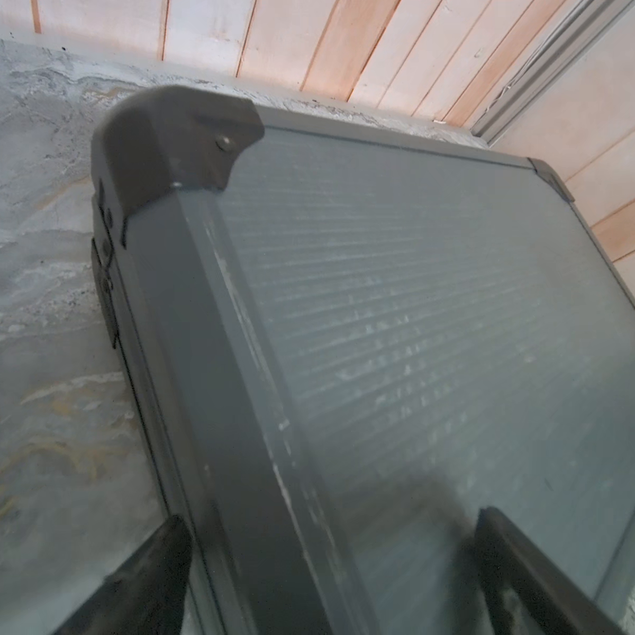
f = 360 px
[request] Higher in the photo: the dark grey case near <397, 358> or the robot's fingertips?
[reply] The dark grey case near <397, 358>.
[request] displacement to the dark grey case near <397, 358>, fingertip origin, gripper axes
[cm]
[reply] Right by 2 centimetres, up by 3 centimetres, forward by 3 centimetres.
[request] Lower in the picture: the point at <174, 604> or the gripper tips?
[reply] The point at <174, 604>.
